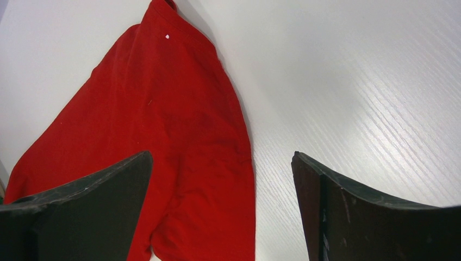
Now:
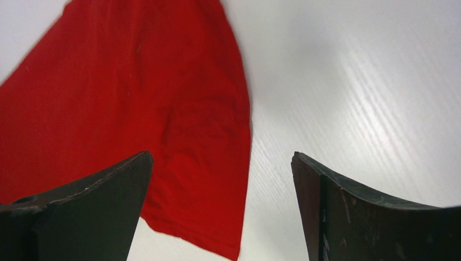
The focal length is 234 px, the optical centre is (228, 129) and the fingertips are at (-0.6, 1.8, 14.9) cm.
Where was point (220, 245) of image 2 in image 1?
out of view
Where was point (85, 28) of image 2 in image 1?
[107, 88]
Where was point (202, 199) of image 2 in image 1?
[214, 237]
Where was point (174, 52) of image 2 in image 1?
[180, 104]
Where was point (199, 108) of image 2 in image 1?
[205, 151]
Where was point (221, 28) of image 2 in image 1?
[220, 80]
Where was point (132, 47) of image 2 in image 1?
[145, 101]
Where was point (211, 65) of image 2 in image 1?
[214, 112]
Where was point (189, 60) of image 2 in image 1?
[194, 109]
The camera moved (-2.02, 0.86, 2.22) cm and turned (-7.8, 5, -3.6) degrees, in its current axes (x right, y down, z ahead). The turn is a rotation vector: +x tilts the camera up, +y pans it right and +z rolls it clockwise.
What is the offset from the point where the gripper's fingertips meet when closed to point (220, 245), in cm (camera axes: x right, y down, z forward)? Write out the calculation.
Match in image 1: out of view, so can't triangulate
Estimated depth ≈ 29.8 cm
Right of the camera = (x − centre x) × depth ÷ focal length = (220 − 228) × 29.8 ÷ 234 = -1.0 cm
Down from the camera = (y − centre y) × depth ÷ focal length = (245 − 129) × 29.8 ÷ 234 = 14.8 cm
Offset = (right, down, depth) − fingertips = (-1.0, 14.8, 29.8) − (-0.6, 1.8, 14.9) = (-0.4, 13.0, 14.9) cm
Between the fingers? no
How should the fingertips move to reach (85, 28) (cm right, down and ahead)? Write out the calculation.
Match in image 1: (107, 88)
Lens distortion: small, but there's too little parallax to triangulate reliably
Estimated depth ≈ 28.0 cm
Right of the camera ≈ -17.4 cm
Down from the camera ≈ -12.2 cm
Offset = (right, down, depth) − fingertips = (-17.4, -12.2, 28.0) − (-0.6, 1.8, 14.9) = (-16.8, -14.0, 13.1) cm
Between the fingers? no
